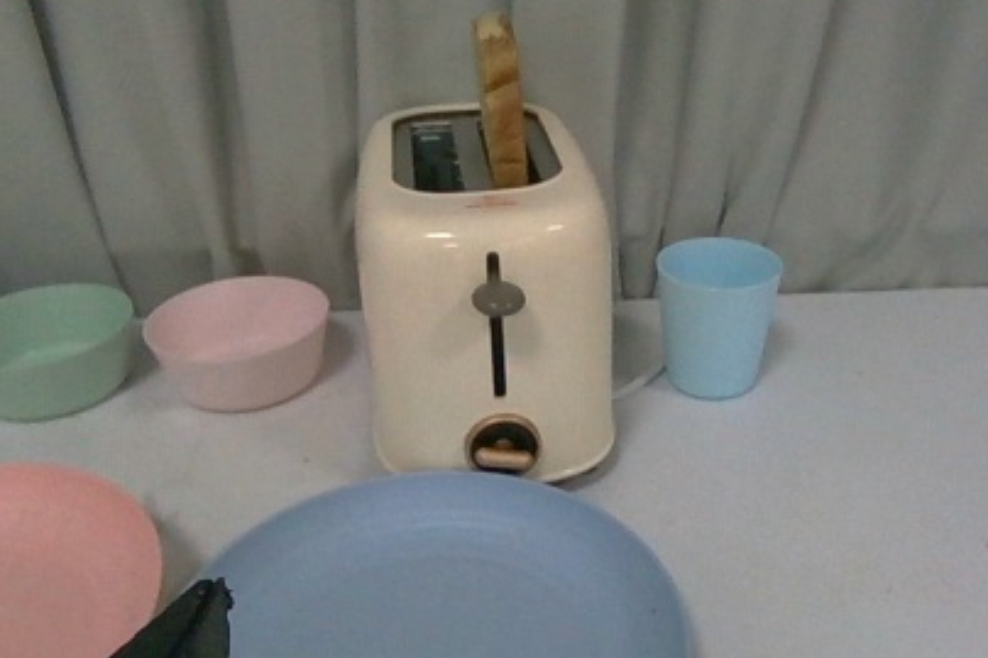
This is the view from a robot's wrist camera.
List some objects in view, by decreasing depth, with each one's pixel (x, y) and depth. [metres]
pink bowl: [255, 343], 0.677 m
light blue cup: [717, 297], 0.569 m
bread slice: [495, 42], 0.497 m
cream toaster: [487, 309], 0.451 m

